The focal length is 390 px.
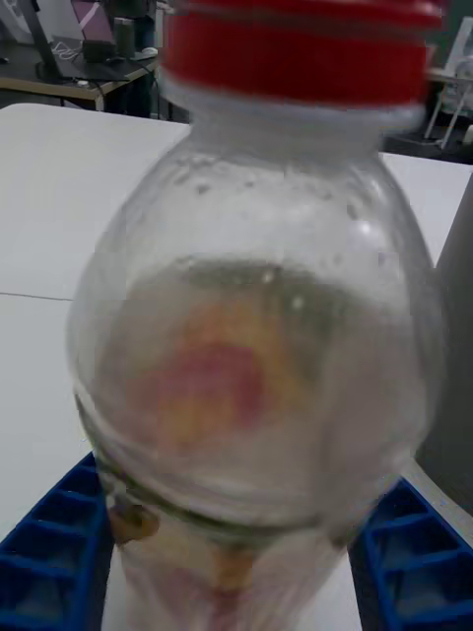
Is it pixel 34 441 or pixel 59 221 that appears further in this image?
pixel 59 221

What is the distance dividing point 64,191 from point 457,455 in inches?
18.59

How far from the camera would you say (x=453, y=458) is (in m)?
0.21

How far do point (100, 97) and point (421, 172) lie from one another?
1.21 meters

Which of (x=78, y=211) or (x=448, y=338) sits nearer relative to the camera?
(x=448, y=338)

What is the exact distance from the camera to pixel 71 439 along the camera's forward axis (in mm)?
217

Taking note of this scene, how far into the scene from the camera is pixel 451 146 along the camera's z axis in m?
3.59

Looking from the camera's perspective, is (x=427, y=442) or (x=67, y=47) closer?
(x=427, y=442)

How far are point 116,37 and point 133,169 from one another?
1732 millimetres

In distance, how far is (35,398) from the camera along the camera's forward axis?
235 millimetres

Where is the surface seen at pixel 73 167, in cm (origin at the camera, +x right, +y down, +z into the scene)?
(-22.2, -20.6, 52.8)

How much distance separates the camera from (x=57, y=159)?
544 mm

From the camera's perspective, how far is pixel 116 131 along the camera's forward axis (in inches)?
26.72

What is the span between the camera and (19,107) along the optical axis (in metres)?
0.73

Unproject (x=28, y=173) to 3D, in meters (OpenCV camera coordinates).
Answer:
(-0.267, -0.186, 0.496)

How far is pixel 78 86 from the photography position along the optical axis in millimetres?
1399

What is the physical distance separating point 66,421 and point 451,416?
21.4cm
